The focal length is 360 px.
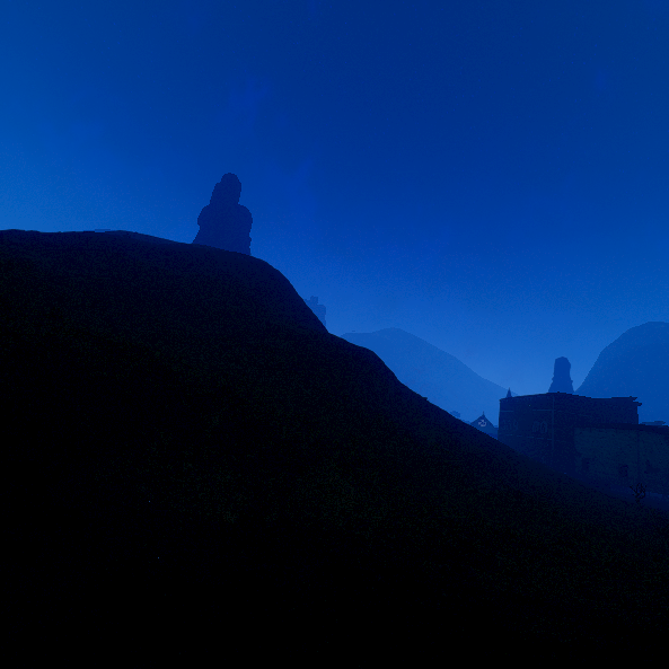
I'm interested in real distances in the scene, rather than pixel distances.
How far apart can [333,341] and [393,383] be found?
8.56 m

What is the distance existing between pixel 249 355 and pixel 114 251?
19.3m

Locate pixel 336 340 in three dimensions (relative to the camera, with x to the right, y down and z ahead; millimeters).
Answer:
(219, 524, 33804)

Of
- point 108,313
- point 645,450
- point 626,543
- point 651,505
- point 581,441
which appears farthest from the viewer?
point 581,441

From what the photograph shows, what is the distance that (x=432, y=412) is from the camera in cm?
3737

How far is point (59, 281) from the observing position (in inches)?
859

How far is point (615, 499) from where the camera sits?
30692mm

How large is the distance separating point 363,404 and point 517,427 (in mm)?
44629

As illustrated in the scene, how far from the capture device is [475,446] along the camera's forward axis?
33.7m

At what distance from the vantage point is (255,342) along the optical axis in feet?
89.7

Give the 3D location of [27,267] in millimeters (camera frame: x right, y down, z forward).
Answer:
(-17246, -3747, 20518)

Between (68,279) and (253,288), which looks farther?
(253,288)

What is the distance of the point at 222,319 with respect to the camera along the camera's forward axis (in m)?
29.3

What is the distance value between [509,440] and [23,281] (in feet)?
214

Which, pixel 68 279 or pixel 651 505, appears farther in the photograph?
pixel 651 505

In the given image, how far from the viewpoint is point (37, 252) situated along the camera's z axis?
28.0m

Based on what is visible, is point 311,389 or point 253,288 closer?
point 311,389

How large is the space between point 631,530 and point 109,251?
42.2 m

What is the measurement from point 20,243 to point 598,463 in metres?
62.5

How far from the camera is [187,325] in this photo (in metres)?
26.6

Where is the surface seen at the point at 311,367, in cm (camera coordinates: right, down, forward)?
(-165, 240, 2660)

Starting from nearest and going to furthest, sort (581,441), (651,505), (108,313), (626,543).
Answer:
(626,543), (108,313), (651,505), (581,441)

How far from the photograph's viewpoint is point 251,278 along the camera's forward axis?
43064 mm
